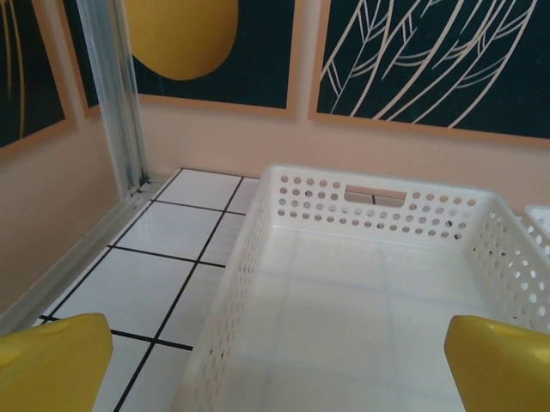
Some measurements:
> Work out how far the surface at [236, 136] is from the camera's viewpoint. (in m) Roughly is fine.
Estimated at 0.50 m.
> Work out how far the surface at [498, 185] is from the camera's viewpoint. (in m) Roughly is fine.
Estimated at 0.47 m.
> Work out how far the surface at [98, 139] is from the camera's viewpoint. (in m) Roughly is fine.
Estimated at 0.47 m.
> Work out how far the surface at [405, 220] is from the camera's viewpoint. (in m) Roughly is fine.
Estimated at 0.39 m.
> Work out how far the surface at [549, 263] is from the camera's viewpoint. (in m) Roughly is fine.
Estimated at 0.27 m.
